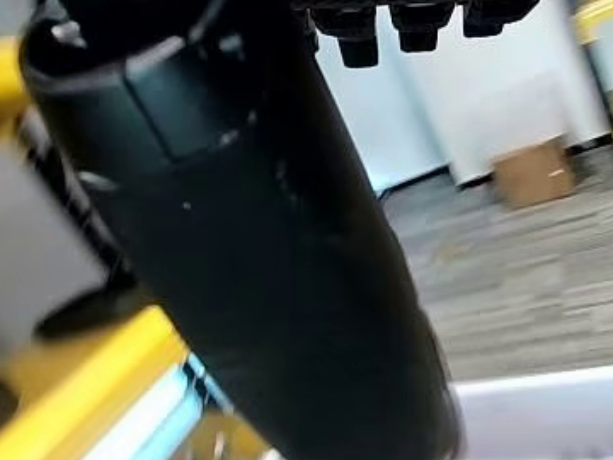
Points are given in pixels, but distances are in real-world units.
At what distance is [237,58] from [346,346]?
0.040 meters

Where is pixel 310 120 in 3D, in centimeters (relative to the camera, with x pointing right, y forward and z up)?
(0.0, 5.8, 1.3)

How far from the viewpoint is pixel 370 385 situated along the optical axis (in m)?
0.075

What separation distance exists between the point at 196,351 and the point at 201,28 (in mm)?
43

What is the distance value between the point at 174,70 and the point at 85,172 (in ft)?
0.050

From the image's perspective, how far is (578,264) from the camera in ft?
4.618

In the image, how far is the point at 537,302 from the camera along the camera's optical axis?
4.472ft

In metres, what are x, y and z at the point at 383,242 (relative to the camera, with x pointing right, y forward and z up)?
(0.011, 0.070, -0.002)

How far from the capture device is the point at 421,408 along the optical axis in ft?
0.270

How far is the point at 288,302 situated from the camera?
64 mm

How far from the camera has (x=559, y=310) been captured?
129.2 centimetres

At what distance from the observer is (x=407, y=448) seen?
0.277ft

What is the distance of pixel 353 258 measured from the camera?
0.065 m

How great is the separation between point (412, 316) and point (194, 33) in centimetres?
5.0

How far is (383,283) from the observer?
0.229ft

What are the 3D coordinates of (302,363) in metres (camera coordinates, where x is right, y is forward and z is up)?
(0.000, 0.070, -0.018)
